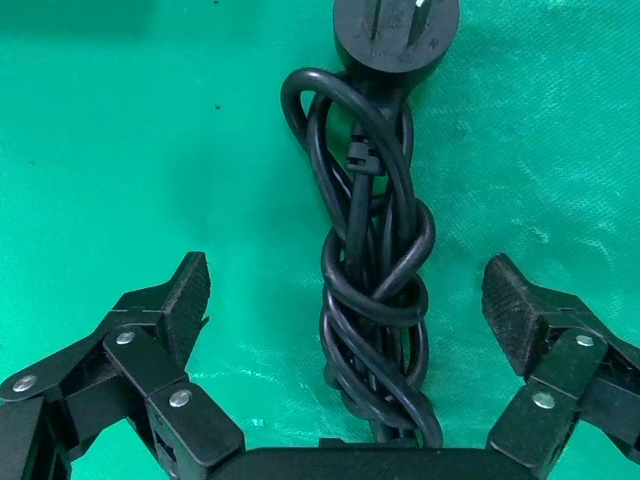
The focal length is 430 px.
* **the round plug @ [399, 35] z-depth:** 117 millimeters
* **sensor-to-surface at [168, 122] distance:** 169 millimeters
* **the surface at [520, 50] distance from viewpoint:** 147 millimeters
* **distance the round plug @ [399, 35] to the surface at [186, 30]:** 85 millimeters
